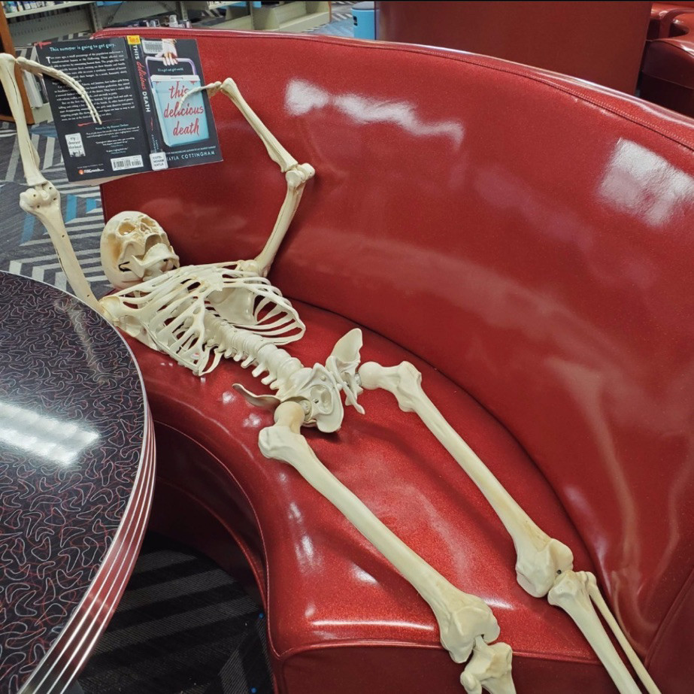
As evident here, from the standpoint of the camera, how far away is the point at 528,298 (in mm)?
1044

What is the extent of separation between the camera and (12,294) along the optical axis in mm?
1208

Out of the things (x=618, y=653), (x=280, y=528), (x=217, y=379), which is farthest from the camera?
(x=217, y=379)

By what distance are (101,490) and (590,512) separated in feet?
2.22

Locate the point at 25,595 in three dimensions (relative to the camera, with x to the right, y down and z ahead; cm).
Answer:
(-34, 26, 69)

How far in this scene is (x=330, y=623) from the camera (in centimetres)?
85

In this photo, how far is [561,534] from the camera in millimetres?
979

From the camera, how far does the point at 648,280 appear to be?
2.84 feet

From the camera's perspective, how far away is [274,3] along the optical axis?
21.1 feet

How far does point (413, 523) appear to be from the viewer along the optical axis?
0.98 metres

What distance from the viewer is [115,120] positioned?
4.31ft

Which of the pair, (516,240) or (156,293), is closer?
(516,240)

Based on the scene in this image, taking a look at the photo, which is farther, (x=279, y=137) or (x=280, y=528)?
(x=279, y=137)

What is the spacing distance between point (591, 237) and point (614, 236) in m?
0.04

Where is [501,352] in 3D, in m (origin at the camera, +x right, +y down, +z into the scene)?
(0.27, 0.01, 1.11)

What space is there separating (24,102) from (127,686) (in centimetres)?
395

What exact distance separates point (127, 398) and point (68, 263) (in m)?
0.51

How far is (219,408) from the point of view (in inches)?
48.3

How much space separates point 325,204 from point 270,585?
792 mm

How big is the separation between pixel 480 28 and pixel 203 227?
1130mm

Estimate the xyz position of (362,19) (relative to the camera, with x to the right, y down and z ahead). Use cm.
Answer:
(7, -137, 269)

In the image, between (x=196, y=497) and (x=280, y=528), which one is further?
(x=196, y=497)

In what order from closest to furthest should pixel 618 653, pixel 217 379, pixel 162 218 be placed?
pixel 618 653 → pixel 217 379 → pixel 162 218
